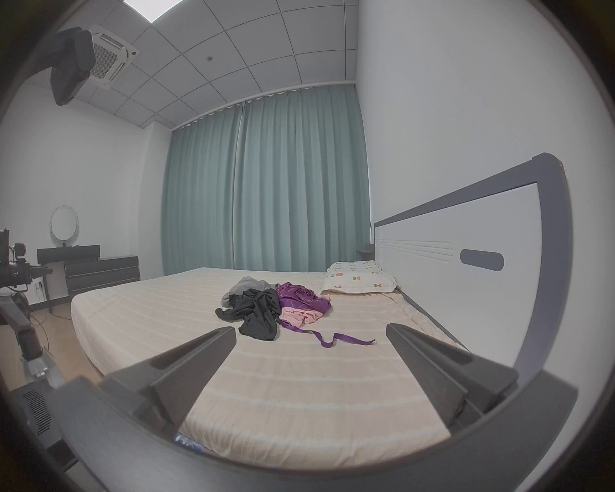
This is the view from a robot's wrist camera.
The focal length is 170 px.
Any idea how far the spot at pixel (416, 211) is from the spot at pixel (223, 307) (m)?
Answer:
1.00 m
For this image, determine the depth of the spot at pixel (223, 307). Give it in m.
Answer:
0.71 m
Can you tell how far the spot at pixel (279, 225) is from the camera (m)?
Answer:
1.94 m
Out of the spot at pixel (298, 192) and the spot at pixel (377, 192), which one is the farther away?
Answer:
the spot at pixel (298, 192)
